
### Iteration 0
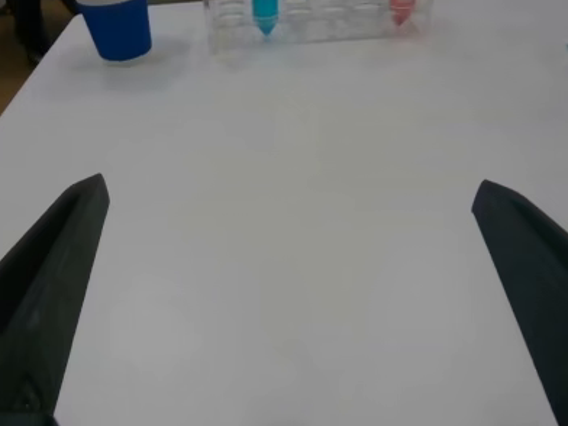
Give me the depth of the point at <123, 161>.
36.8 cm

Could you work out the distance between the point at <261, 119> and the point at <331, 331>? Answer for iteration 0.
21.5 cm


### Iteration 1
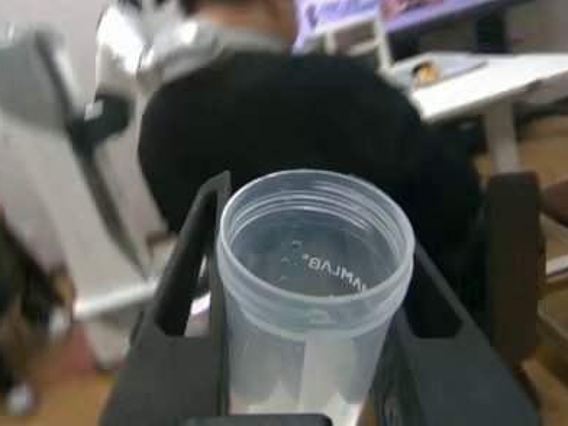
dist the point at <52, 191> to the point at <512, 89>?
152.4 cm

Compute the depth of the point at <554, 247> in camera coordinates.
159.9 cm

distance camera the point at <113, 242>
173.6 cm

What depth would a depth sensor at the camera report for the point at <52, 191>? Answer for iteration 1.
164.3 cm

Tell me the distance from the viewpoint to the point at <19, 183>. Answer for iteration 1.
278.4 cm


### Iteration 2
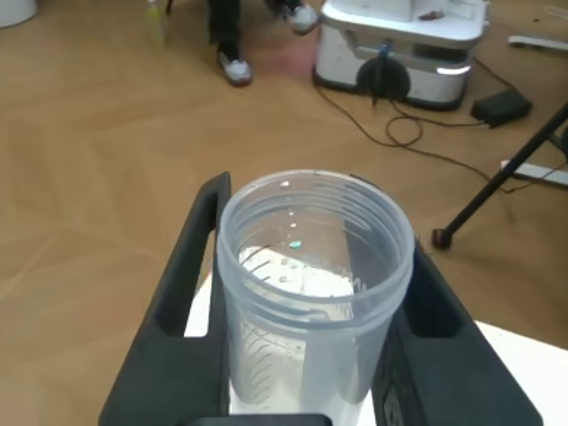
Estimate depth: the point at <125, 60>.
199.6 cm

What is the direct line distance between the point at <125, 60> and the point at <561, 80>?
183.8 cm

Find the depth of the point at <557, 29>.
230.6 cm

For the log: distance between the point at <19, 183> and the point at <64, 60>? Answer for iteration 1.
147.2 cm

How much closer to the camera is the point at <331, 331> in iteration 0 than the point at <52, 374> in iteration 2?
77.0 cm

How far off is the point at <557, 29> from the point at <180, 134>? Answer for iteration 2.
188.7 cm

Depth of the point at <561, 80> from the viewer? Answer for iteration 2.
199.8 cm

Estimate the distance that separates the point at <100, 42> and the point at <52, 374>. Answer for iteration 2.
160.8 cm

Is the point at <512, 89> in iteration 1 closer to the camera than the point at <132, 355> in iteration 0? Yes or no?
no

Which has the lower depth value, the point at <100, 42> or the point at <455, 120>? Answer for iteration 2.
the point at <455, 120>

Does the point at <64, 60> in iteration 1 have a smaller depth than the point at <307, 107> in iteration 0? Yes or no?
no

